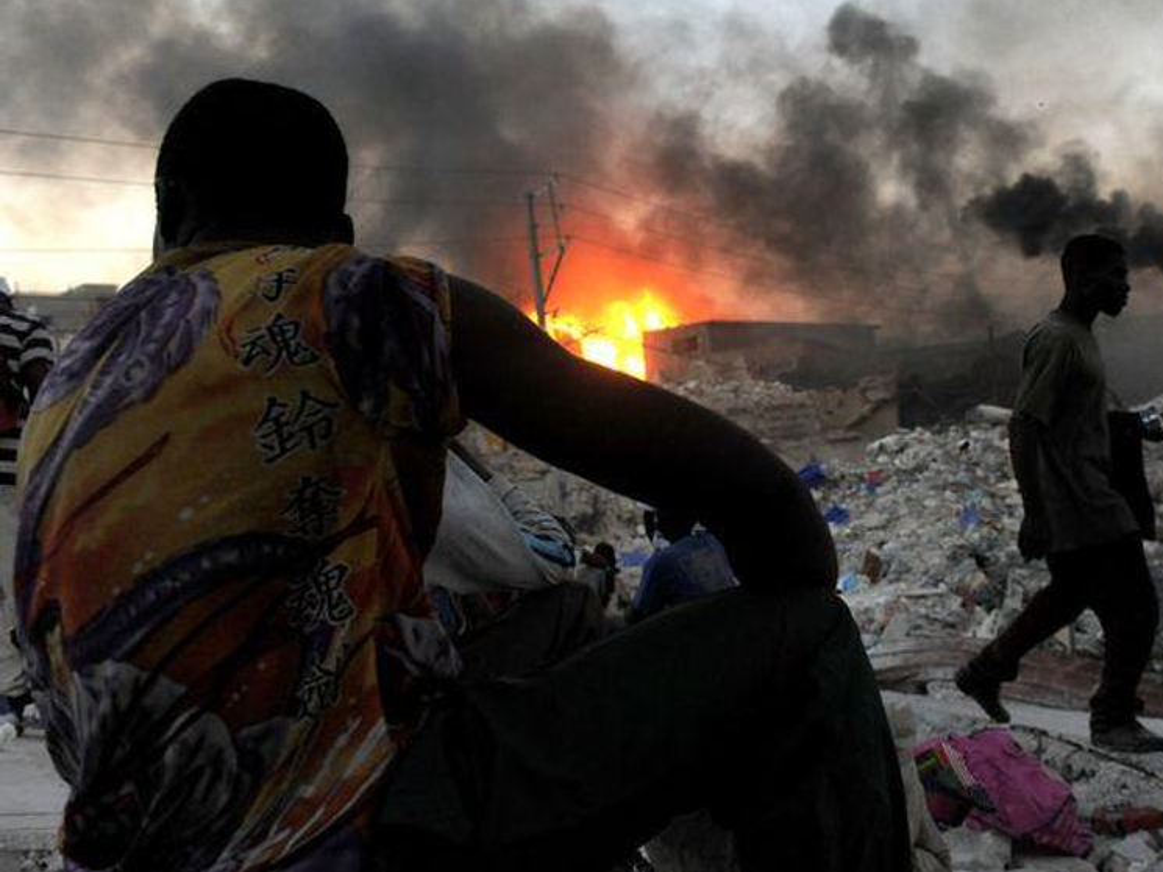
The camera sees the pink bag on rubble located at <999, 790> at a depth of 445.8 cm.
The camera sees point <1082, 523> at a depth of 517.5 cm.
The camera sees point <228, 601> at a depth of 267.9 cm.
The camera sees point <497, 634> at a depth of 345.4 cm.
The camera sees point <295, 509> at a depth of 271.2 cm.
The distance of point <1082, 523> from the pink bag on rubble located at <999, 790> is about 106.4 cm.
